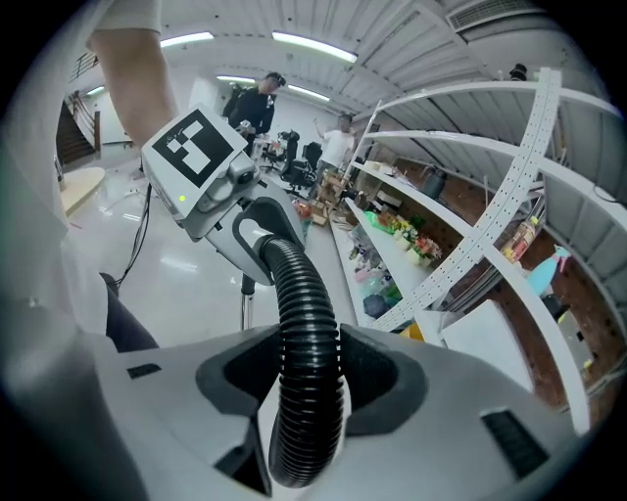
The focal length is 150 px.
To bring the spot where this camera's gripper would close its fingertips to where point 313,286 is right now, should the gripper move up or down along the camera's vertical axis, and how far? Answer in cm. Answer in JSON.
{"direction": "up", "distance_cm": 2.8}

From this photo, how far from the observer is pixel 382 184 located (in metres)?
2.074

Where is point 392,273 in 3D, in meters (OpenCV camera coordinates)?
(0.495, 0.114, 0.827)

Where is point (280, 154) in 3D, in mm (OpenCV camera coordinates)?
(-782, -2670, 3463)

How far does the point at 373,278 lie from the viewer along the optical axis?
107.2cm

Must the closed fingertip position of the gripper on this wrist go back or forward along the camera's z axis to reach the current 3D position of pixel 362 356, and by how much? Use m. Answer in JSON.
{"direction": "back", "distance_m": 0.030}

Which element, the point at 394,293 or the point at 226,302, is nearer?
the point at 226,302

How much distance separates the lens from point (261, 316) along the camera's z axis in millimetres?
1000

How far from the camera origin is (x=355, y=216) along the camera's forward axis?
2.066 meters

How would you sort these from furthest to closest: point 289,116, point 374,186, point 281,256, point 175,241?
point 289,116, point 374,186, point 175,241, point 281,256

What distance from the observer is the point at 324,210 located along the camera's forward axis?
2.150 meters

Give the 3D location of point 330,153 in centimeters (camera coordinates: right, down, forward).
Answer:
(33.9, -169.0, 217.8)

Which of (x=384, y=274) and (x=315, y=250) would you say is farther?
(x=315, y=250)

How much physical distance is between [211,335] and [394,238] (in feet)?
5.104

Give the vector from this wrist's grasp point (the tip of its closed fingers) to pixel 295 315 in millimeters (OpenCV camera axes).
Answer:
(-4, -9, -4)

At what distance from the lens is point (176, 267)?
95.4 centimetres

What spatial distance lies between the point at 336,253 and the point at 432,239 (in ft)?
3.436

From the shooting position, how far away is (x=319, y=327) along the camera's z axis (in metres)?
0.096

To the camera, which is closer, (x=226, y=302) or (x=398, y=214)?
(x=226, y=302)

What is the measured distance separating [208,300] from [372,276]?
119.3 cm

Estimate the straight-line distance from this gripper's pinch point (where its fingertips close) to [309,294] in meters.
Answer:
0.024

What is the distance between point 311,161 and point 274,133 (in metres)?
2.762

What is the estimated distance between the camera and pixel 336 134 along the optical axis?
2050mm

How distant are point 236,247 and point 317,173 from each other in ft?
8.877

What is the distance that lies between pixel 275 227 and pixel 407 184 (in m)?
1.043

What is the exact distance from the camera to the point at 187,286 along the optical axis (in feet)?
2.920

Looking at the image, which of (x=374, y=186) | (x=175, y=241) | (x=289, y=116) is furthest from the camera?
(x=289, y=116)
